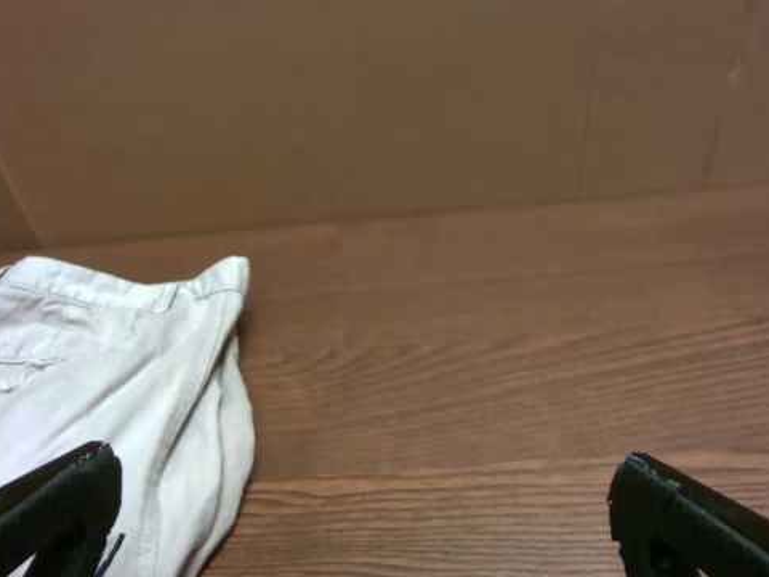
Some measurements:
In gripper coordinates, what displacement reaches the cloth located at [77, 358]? left 18.7 cm, then down 11.3 cm, then forward 20.7 cm
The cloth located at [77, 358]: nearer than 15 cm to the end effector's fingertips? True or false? false
